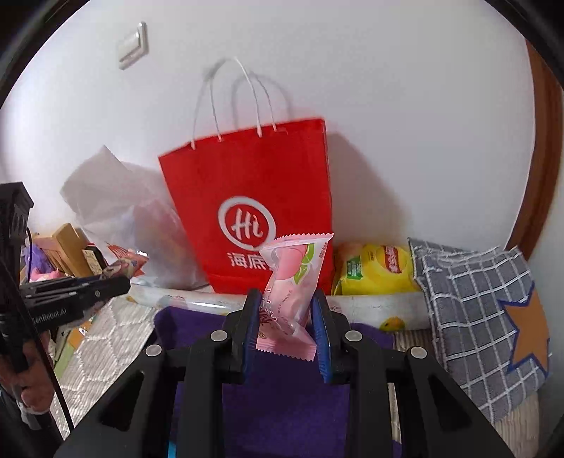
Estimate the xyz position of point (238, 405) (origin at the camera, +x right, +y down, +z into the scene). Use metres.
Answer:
(-0.062, 0.213, 0.215)

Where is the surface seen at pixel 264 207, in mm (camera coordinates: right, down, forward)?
(-26, -40, 264)

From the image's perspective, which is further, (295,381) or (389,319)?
(389,319)

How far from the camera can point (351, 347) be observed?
0.223 feet

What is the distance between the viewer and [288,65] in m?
0.238

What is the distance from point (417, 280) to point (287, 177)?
0.268 m

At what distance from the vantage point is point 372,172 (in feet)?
1.046

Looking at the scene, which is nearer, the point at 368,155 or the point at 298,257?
the point at 298,257

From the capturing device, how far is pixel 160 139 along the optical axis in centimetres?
33.6

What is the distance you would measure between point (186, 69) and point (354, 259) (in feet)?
1.432

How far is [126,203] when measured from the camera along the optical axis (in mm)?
290

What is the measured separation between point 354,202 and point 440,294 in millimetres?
207

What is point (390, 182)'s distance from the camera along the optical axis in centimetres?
32.1

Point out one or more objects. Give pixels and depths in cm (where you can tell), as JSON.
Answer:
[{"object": "pink snack packet", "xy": [294, 282], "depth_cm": 11.4}, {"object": "yellow chip bag", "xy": [374, 270], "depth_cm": 33.4}, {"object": "grey checked cushion", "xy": [472, 317]}, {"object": "purple cloth", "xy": [282, 398], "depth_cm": 22.1}]

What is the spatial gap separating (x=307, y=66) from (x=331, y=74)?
0.037 m

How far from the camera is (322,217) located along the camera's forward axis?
0.252 m

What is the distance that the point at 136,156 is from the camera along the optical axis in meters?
0.363

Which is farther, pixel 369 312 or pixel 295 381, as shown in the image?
pixel 369 312
